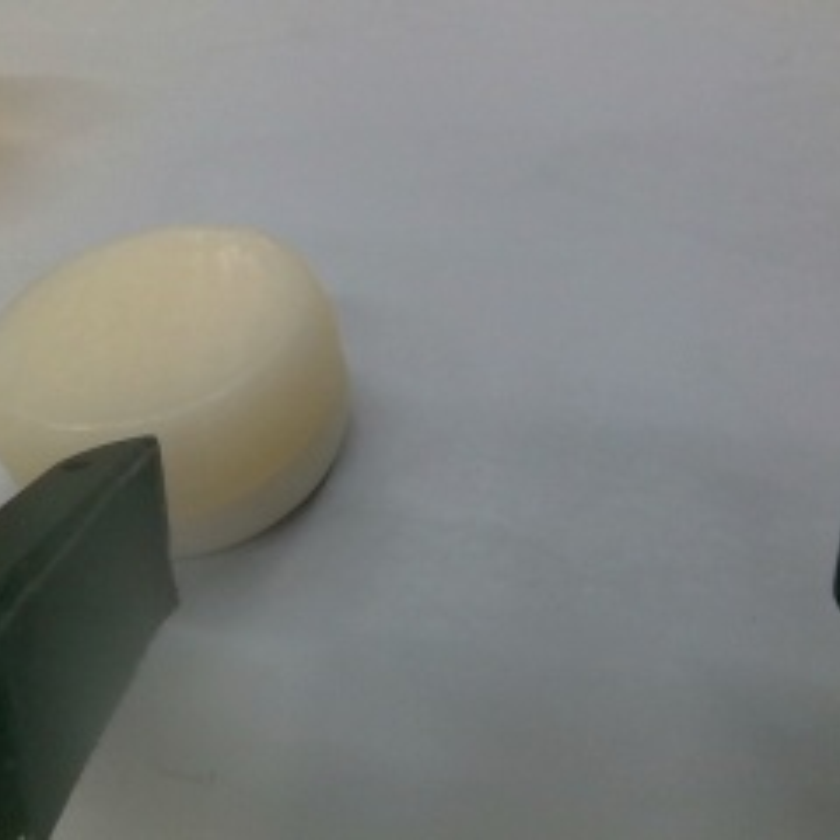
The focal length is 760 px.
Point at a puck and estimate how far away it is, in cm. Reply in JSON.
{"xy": [166, 383], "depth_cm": 12.9}
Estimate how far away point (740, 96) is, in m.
0.25
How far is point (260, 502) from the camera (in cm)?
13.5
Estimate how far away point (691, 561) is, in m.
0.14
